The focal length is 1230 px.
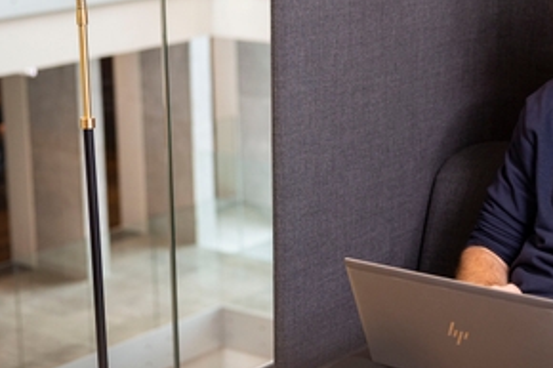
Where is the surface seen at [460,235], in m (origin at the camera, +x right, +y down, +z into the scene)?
(0.33, 0.09, 2.21)

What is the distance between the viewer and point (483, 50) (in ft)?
7.51

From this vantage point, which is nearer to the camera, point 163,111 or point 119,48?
point 163,111

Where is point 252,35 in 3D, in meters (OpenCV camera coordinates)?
(-0.08, -0.53, 4.33)

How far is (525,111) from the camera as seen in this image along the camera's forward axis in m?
2.02

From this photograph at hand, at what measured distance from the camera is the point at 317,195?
1.99 m

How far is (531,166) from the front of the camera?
2.01 meters

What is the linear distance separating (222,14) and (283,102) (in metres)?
2.68

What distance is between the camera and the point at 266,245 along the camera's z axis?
14.3ft

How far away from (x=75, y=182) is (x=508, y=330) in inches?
230

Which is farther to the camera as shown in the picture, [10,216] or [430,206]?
[10,216]

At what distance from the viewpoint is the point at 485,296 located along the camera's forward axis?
1.55 metres

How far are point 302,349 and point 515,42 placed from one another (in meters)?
0.73

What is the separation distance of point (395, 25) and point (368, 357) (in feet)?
1.85

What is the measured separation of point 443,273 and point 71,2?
2806 millimetres

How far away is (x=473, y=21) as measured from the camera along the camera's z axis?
7.39 feet

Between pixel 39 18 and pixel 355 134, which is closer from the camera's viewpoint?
pixel 355 134

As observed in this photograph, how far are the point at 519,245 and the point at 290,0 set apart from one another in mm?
571

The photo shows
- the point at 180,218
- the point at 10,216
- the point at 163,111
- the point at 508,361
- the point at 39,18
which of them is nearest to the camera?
the point at 508,361

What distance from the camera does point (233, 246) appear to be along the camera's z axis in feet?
14.1

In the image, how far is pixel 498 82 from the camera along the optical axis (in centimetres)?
233

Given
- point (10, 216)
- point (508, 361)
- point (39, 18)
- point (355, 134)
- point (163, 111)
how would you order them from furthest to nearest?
point (10, 216) > point (39, 18) > point (163, 111) > point (355, 134) > point (508, 361)

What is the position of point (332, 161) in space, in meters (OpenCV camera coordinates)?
(0.09, -0.04, 2.00)
